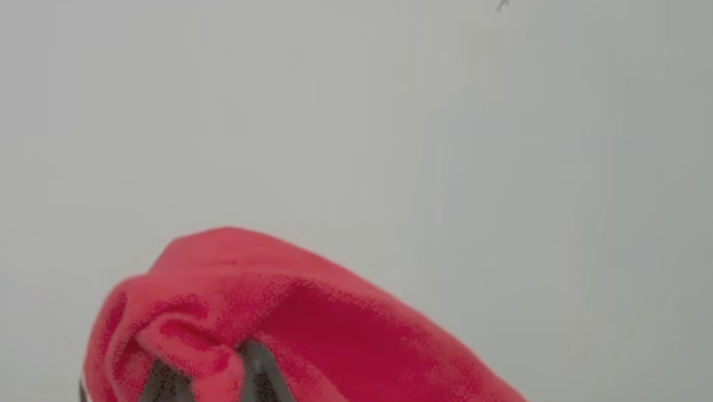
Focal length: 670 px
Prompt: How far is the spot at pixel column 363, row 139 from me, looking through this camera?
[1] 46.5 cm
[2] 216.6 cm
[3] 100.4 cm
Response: [1]

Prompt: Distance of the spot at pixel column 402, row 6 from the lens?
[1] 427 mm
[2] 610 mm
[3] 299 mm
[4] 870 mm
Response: [1]

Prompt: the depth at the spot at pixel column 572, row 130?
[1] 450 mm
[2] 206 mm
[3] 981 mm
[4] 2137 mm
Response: [1]

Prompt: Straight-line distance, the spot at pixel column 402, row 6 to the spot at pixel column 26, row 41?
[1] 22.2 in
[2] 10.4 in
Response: [2]

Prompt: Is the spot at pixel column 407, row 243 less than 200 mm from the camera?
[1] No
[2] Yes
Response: [1]

